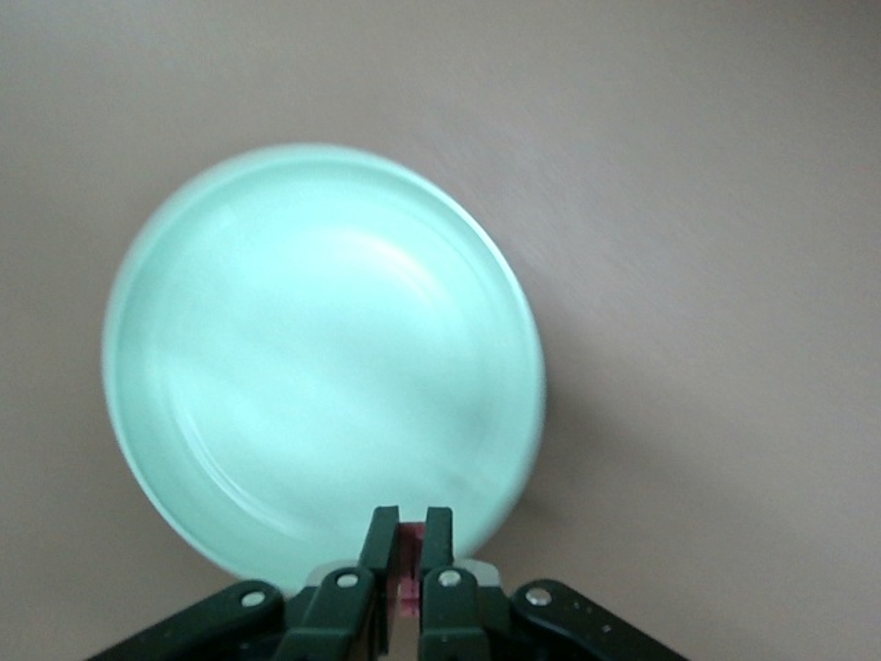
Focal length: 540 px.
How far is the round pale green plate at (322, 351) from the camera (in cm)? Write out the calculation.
True size ≈ 19.6 cm
Edges: (109, 404), (531, 318)
Size in the image = sqrt((531 - 109)^2 + (404 - 318)^2) = 431 px
Depth = focal length * true size / size in the image = 540 * 19.6 / 431 = 24.6 cm
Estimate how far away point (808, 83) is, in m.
0.22
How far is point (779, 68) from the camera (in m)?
0.22
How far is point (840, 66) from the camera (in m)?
0.22
